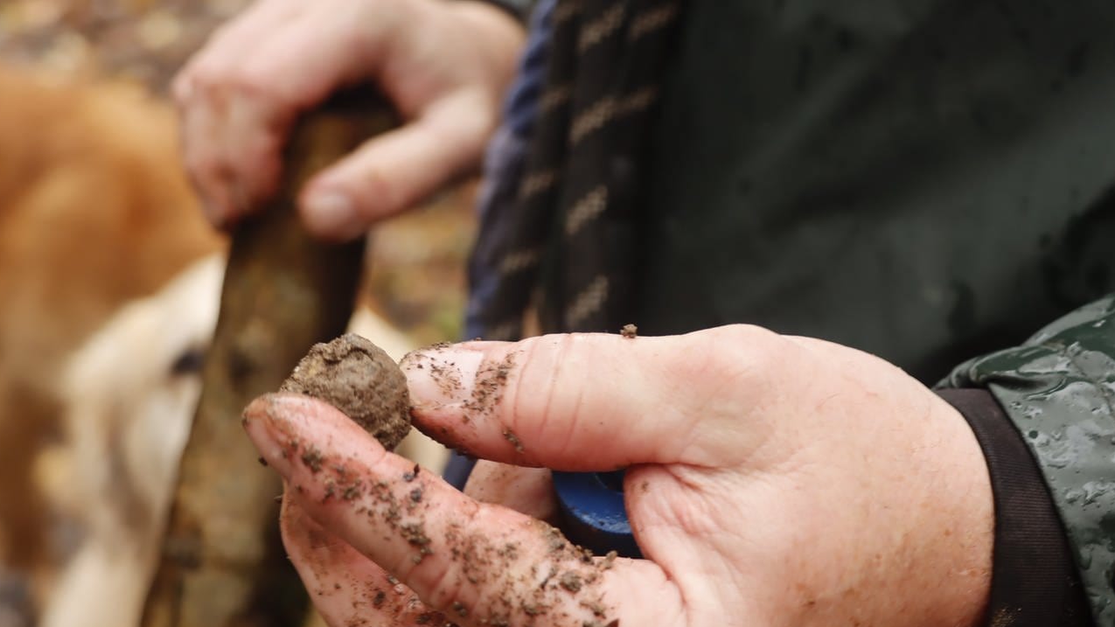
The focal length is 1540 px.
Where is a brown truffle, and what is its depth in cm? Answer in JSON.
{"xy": [358, 386], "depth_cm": 27.8}
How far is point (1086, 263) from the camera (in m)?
0.304
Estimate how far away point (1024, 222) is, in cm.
31.2
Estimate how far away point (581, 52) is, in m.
0.381
